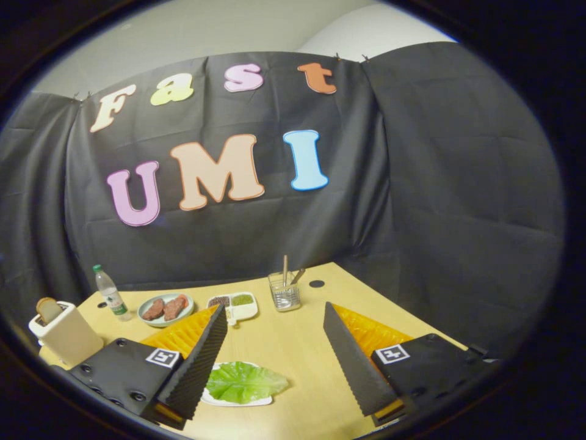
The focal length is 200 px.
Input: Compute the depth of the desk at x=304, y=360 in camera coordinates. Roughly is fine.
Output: 31 centimeters
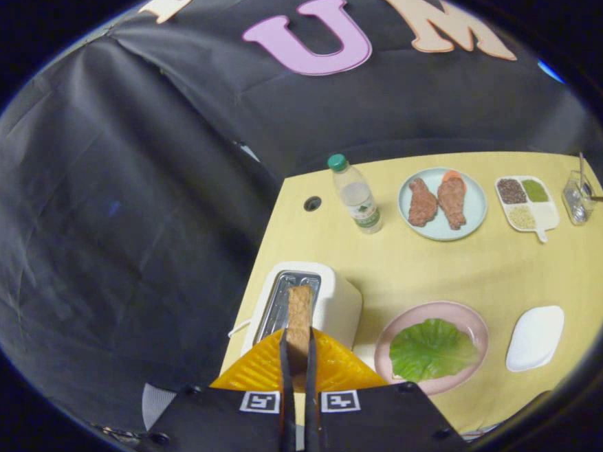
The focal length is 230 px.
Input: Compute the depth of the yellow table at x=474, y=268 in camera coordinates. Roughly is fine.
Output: 33 centimeters
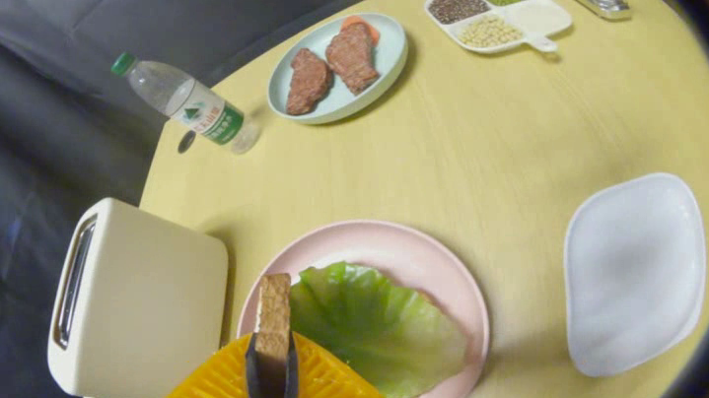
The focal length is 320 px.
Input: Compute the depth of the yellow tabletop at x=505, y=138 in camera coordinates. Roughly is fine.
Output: 26 centimeters
